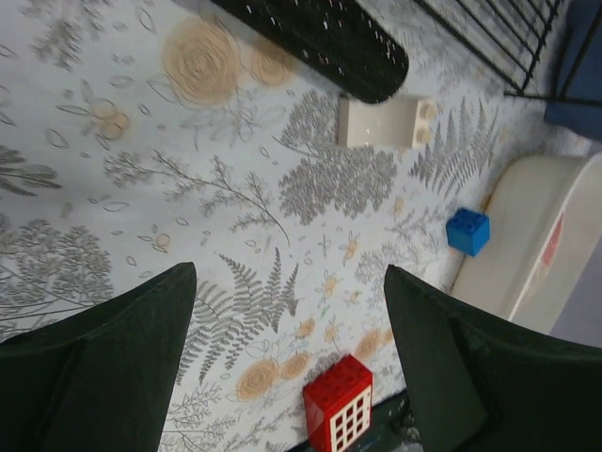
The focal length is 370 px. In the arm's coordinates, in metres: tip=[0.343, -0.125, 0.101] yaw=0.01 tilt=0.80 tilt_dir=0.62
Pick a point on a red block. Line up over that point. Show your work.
Red block: pixel (337, 399)
Where the gripper would land: (197, 211)
Error right in the picture ~ 0.101 m
Error up in the picture ~ -0.206 m
Picture right, in the arm's axes = (cos(yaw), sin(yaw)) = (cos(0.01), sin(0.01)) = (1.000, 0.010)
Picture up, in the arm's axes = (-sin(yaw), cos(yaw)) = (-0.010, 1.000)
Move = error right * picture right + error up * picture up = 0.101 * (1.000, 0.010) + (-0.206) * (-0.010, 1.000) = (0.103, -0.205) m
Target = tip + move = (0.343, -0.125) + (0.103, -0.205) = (0.446, -0.330) m
Distance to move = sqrt(0.103**2 + (-0.205)**2) = 0.229 m
Lined up before moving (within 0.02 m)? 0.229 >= 0.02, so no
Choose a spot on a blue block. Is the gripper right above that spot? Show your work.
Blue block: pixel (467, 228)
Where the gripper would land: (197, 211)
Error right in the picture ~ 0.284 m
Error up in the picture ~ -0.087 m
Picture right, in the arm's axes = (cos(yaw), sin(yaw)) = (cos(0.01), sin(0.01)) = (1.000, 0.010)
Picture up, in the arm's axes = (-sin(yaw), cos(yaw)) = (-0.010, 1.000)
Move = error right * picture right + error up * picture up = 0.284 * (1.000, 0.010) + (-0.087) * (-0.010, 1.000) = (0.285, -0.084) m
Target = tip + move = (0.343, -0.125) + (0.285, -0.084) = (0.628, -0.209) m
Distance to move = sqrt(0.285**2 + (-0.084)**2) = 0.297 m
Lined up (within 0.02 m)? 0.297 >= 0.02, so no
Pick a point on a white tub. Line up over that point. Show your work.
White tub: pixel (544, 209)
Where the gripper would land: (197, 211)
Error right in the picture ~ 0.350 m
Error up in the picture ~ -0.068 m
Picture right, in the arm's axes = (cos(yaw), sin(yaw)) = (cos(0.01), sin(0.01)) = (1.000, 0.010)
Picture up, in the arm's axes = (-sin(yaw), cos(yaw)) = (-0.010, 1.000)
Move = error right * picture right + error up * picture up = 0.350 * (1.000, 0.010) + (-0.068) * (-0.010, 1.000) = (0.351, -0.065) m
Target = tip + move = (0.343, -0.125) + (0.351, -0.065) = (0.694, -0.190) m
Distance to move = sqrt(0.351**2 + (-0.065)**2) = 0.357 m
Lined up before moving (within 0.02 m)? 0.357 >= 0.02, so no
